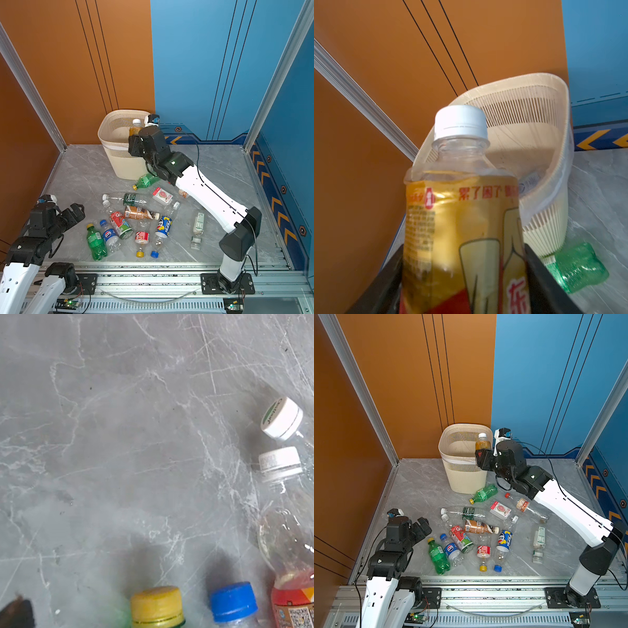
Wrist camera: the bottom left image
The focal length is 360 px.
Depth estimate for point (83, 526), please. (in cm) 25.4
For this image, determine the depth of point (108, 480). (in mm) 262
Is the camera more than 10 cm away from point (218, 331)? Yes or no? yes
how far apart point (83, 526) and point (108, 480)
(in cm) 3.3
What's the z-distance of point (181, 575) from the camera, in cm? 26.8
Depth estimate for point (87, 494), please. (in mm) 257
